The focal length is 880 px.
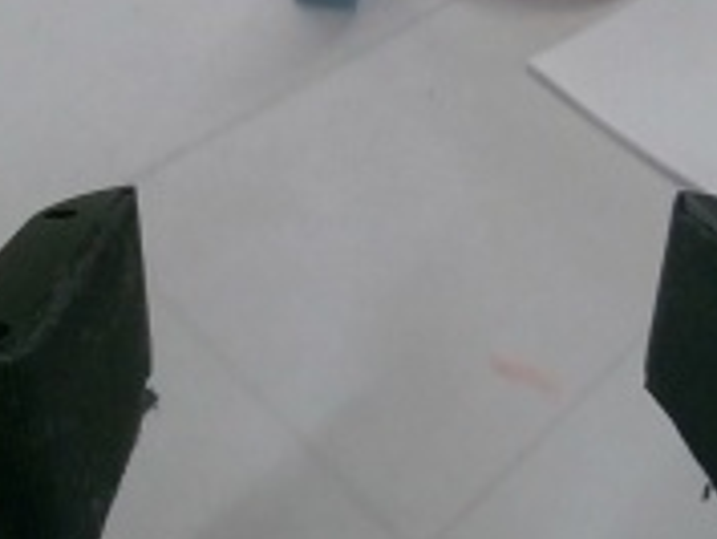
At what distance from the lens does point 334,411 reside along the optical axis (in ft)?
0.498

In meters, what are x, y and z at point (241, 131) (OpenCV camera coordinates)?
(-0.025, -0.029, 0.188)

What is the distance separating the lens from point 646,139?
0.671ft

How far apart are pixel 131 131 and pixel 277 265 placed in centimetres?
4.4

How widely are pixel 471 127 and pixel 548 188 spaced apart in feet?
0.073

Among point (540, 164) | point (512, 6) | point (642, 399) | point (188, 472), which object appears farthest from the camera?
point (512, 6)

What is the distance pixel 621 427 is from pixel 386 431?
0.143 feet

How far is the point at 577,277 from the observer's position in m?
0.178

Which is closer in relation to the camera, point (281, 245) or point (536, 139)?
point (281, 245)

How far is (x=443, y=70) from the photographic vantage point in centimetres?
20.9

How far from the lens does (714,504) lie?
153mm

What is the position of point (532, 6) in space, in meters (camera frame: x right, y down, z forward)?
(0.044, -0.066, 0.228)

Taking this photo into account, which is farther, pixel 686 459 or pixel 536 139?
pixel 536 139

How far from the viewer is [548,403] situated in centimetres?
15.9

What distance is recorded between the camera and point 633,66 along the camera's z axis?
0.219m

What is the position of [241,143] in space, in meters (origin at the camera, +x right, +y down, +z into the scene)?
(-0.025, -0.026, 0.186)

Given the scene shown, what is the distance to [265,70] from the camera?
0.200m

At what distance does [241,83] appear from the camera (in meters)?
0.197

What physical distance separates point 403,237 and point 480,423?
4.3cm

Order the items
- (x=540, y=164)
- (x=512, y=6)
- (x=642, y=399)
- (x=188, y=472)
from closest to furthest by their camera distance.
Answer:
1. (x=188, y=472)
2. (x=642, y=399)
3. (x=540, y=164)
4. (x=512, y=6)

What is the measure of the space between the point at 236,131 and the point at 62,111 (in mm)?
36

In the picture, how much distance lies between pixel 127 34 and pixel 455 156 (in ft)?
0.257
